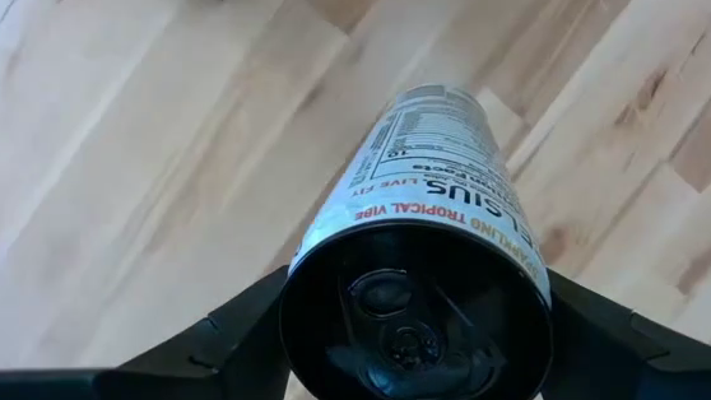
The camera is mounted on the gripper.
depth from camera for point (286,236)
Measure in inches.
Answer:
10.6
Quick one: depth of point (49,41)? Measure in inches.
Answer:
9.7
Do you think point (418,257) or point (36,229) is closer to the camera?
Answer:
point (418,257)
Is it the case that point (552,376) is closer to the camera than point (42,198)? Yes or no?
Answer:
yes
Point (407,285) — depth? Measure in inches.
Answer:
3.3
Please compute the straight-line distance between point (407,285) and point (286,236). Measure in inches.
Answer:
7.6
